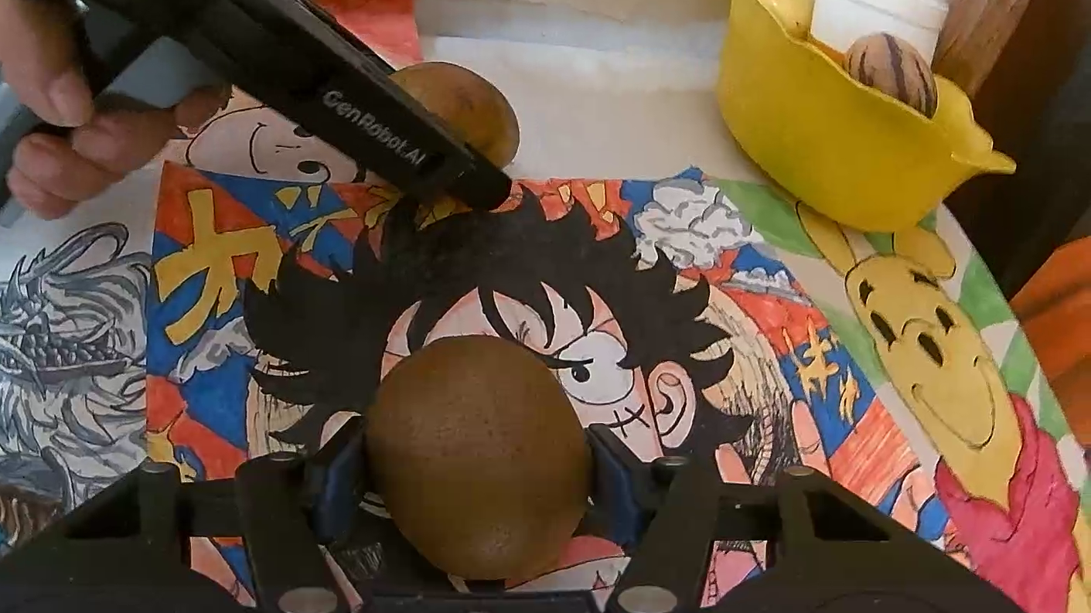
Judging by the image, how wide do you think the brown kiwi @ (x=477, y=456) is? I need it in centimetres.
About 4.8 centimetres.
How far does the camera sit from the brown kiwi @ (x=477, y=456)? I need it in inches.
4.6 inches, roughly.
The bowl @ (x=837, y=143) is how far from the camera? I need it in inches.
I'd estimate 9.7 inches.
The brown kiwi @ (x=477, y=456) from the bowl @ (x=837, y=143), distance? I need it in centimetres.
About 25.1 centimetres apart.
